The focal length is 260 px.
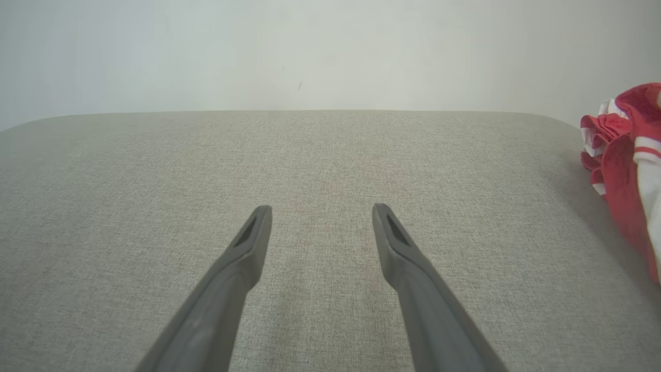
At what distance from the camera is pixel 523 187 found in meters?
0.237

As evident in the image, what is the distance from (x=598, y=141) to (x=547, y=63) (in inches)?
15.53

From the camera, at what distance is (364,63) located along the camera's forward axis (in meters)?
0.533

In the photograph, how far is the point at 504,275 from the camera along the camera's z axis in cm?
16.9

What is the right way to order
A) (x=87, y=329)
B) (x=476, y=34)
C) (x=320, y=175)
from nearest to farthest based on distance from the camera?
(x=87, y=329), (x=320, y=175), (x=476, y=34)

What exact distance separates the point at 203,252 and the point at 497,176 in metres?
0.273

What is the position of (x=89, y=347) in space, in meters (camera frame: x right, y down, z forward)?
(-0.137, 0.080, 0.135)

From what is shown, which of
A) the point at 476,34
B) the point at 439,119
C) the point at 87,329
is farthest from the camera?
the point at 476,34

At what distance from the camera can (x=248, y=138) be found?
1.038 feet

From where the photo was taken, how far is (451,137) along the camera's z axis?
1.038ft

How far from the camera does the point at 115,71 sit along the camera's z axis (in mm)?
577

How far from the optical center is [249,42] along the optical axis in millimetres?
530

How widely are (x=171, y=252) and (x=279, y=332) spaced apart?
10.1 centimetres

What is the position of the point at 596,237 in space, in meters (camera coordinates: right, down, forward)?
(0.209, 0.025, 0.192)

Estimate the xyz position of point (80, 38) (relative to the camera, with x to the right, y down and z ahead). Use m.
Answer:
(-0.570, -0.378, 0.538)

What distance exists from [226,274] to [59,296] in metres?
0.171

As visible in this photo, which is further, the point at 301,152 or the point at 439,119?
the point at 439,119

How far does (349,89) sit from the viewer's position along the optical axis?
0.567 meters

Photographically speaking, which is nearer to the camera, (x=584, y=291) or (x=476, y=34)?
(x=584, y=291)

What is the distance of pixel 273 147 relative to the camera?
0.294 m

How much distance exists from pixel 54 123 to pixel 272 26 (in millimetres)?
419

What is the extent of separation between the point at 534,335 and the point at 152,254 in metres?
0.253

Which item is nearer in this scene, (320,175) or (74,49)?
(320,175)
